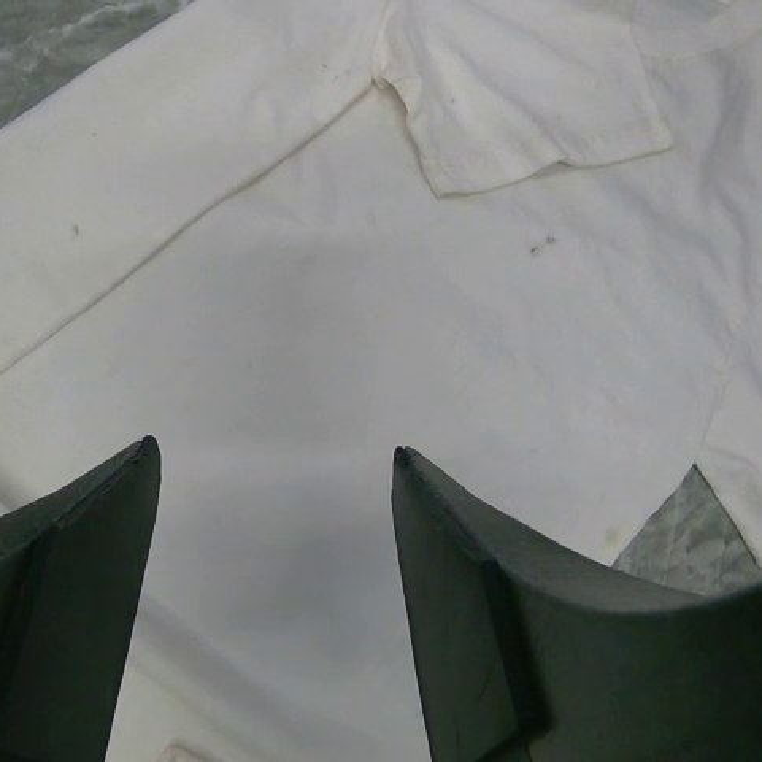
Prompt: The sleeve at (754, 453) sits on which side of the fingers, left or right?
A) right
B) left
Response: A

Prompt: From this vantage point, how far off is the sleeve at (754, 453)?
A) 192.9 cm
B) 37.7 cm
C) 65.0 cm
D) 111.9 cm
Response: B

